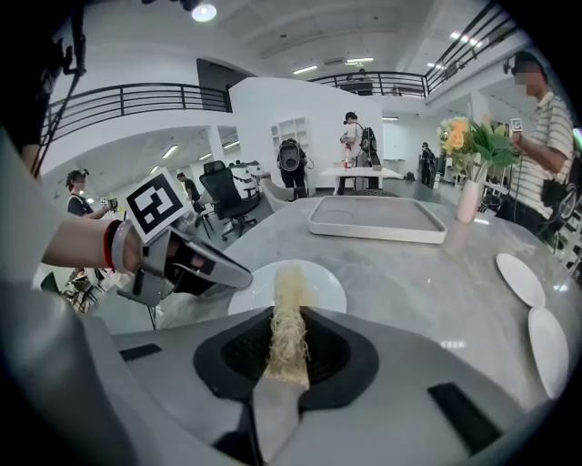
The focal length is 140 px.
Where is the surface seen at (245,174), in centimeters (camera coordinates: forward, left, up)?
(307.1, 106.9, 154.3)

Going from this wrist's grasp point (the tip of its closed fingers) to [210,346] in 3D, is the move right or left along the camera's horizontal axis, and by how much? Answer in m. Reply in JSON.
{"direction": "left", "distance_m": 0.027}

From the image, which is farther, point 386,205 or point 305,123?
point 305,123

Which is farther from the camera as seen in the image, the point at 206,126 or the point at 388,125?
the point at 388,125

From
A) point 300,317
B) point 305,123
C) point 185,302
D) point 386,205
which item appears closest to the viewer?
point 300,317

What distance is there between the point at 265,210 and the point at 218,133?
8.788 ft

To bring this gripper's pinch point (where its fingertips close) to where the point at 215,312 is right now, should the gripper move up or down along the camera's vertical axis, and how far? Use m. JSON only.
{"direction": "down", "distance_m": 0.056}

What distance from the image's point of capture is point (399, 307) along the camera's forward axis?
0.134m

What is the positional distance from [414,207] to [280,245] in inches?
16.21

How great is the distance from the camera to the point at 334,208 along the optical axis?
38.4 cm

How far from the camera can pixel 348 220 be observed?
313 millimetres

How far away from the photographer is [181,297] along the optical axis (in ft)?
0.660

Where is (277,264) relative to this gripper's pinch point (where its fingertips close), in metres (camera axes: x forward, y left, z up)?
(0.128, 0.014, 0.007)

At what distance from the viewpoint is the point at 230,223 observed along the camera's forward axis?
2.412 meters

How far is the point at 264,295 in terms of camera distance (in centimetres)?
18.5

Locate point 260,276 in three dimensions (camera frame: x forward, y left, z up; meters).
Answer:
(0.217, 0.048, -0.062)

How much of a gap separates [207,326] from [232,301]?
0.431ft

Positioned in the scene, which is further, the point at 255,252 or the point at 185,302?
the point at 255,252

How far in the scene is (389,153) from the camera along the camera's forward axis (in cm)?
342.4

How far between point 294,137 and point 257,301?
12.086ft

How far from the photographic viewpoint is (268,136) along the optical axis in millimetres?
3041

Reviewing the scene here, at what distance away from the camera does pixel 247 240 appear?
1.119 ft

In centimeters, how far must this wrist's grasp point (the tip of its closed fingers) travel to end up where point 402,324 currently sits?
14.4

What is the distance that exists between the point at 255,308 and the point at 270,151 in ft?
12.749

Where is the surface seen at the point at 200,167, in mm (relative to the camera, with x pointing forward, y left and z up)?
(3630, 2844, 2255)

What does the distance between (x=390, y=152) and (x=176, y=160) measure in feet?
22.666

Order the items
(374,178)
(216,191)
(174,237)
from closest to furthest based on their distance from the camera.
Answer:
(174,237)
(374,178)
(216,191)
